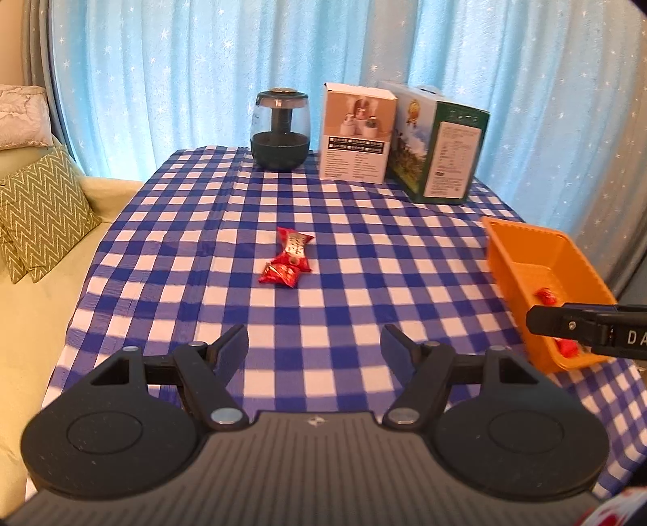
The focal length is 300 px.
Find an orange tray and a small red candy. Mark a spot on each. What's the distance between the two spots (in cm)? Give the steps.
Orange tray: pixel (529, 258), depth ≈ 43.0 cm
Small red candy: pixel (293, 242), depth ≈ 37.9 cm
Offset across the image ≈ 39.9 cm
Depth offset = 43.0 − 37.9 = 5.1 cm
Distance = √(offset across the image² + depth offset²) = √(39.9² + 5.1²) = 40.2 cm
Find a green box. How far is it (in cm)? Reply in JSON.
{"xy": [439, 136], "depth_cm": 46.8}
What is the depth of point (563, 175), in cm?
71.9
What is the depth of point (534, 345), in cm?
27.3
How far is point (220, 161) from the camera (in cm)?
64.2
